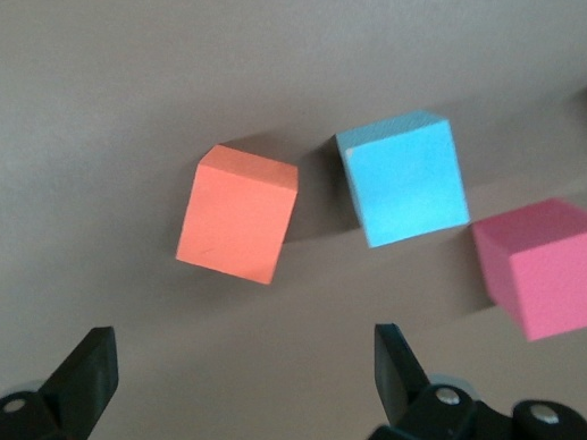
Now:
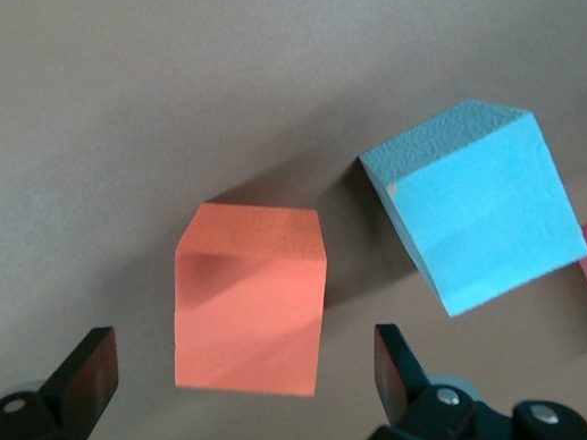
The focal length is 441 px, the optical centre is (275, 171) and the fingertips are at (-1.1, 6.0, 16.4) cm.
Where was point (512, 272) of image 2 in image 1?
[417, 224]
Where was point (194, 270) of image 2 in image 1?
[207, 179]
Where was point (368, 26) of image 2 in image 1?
[360, 43]
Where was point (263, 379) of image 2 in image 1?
[237, 265]
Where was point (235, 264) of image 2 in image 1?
[235, 182]
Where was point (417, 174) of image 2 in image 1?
[367, 145]
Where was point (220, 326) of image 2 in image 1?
[216, 222]
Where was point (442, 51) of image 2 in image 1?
[408, 72]
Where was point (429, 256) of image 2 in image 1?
[364, 201]
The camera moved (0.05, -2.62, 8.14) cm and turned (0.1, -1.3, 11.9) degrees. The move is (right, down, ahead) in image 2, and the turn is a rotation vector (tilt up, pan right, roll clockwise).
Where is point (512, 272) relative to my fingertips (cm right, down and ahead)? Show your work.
Same point in image 1: (417, 224)
Lens distortion: small
With the camera's turn undone = (417, 224) rotated by (-0.1, 1.3, -11.9) degrees = (436, 193)
Shift in y = 193 − 272 = -79 px
Pixels from centre = 193 − 171 = 22 px
Depth = (focal length × move down − pixels from centre × move ahead) / shift = (441 × (-2.62) − 22 × 8.14) / (-79) = (-1155.42 − 179.08) / (-79) = -1334.5 / (-79) = 16.9 cm
Right of the camera ≈ 9.2 cm
Down from the camera ≈ 3.9 cm
From the fingertips = (right, down, depth) − fingertips = (9.2, 3.9, 16.9) − (-1.1, 6.0, 16.4) = (10.3, -2.1, 0.5) cm
Between the fingers? no
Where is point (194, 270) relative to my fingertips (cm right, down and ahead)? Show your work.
Same point in image 1: (207, 179)
Lens distortion: small
With the camera's turn undone = (207, 179) rotated by (-0.1, 1.3, -11.9) degrees = (220, 193)
Shift in y = 193 − 270 = -77 px
Pixels from centre = 193 − 171 = 22 px
Depth = (focal length × move down − pixels from centre × move ahead) / shift = (441 × (-2.62) − 22 × 8.14) / (-77) = (-1155.42 − 179.08) / (-77) = -1334.5 / (-77) = 17.3 cm
Right of the camera = (x − centre x) × depth / focal length = (194 − 275) × 17.3 / 441 = -3.2 cm
Down from the camera = (y − centre y) × depth / focal length = (270 − 171) × 17.3 / 441 = 3.9 cm
From the fingertips = (right, down, depth) − fingertips = (-3.2, 3.9, 17.3) − (-1.1, 6.0, 16.4) = (-2.1, -2.1, 0.9) cm
Between the fingers? no
